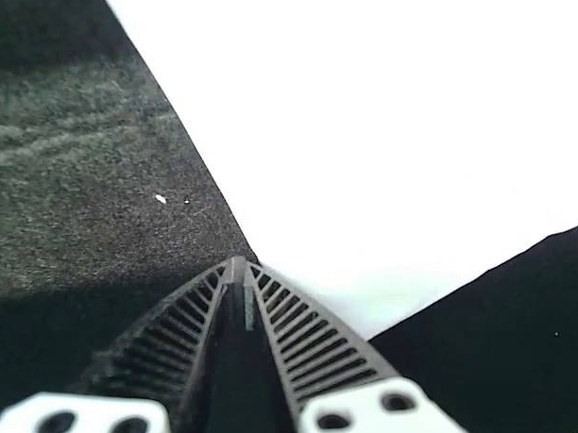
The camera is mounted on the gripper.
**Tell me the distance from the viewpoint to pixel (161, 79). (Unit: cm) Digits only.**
13.0

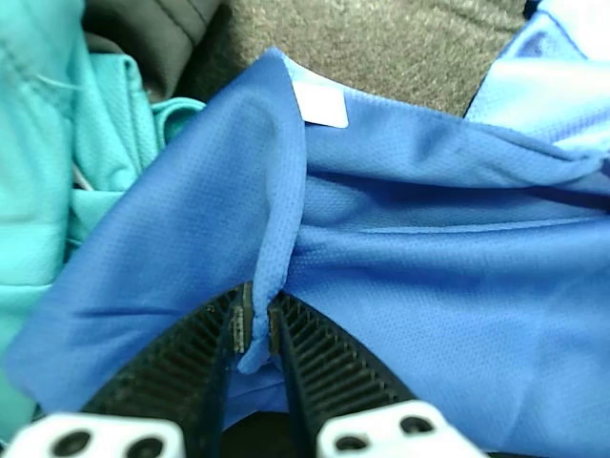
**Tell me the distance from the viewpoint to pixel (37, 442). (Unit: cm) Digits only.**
6.8

